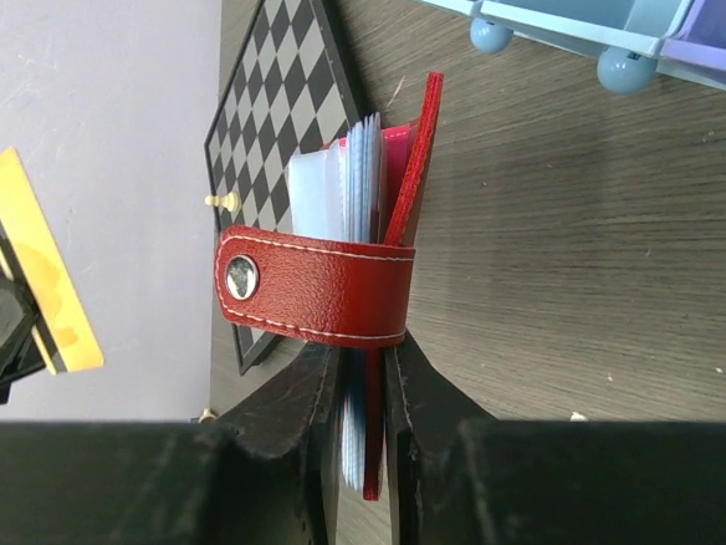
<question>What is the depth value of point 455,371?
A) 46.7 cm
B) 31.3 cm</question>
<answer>B</answer>
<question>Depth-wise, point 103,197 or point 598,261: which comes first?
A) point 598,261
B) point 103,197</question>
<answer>A</answer>
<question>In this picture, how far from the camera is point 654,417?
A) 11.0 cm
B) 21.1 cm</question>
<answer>B</answer>
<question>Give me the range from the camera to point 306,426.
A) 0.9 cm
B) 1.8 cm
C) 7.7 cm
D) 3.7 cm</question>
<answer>C</answer>
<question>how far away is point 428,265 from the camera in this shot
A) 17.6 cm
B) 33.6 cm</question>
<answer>B</answer>
